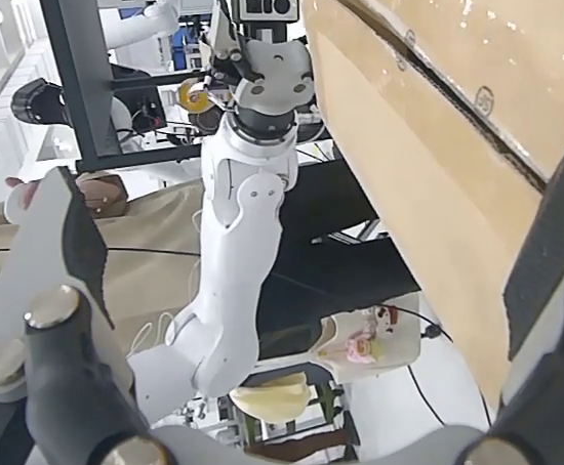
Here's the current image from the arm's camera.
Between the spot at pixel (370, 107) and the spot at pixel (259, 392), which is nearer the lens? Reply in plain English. Checking the spot at pixel (259, 392) against the spot at pixel (370, 107), the one with less depth is the spot at pixel (370, 107).
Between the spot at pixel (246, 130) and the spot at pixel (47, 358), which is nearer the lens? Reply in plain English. Checking the spot at pixel (47, 358) against the spot at pixel (246, 130), the one with less depth is the spot at pixel (47, 358).
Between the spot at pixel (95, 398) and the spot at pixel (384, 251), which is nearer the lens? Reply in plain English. Checking the spot at pixel (384, 251) against the spot at pixel (95, 398), the one with less depth is the spot at pixel (95, 398).
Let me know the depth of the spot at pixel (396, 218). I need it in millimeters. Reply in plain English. In camera coordinates, the spot at pixel (396, 218) has a depth of 236 mm.
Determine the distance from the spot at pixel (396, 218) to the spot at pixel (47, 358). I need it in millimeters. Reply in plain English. In the real scene, the spot at pixel (396, 218) and the spot at pixel (47, 358) are separated by 180 mm, point to point.
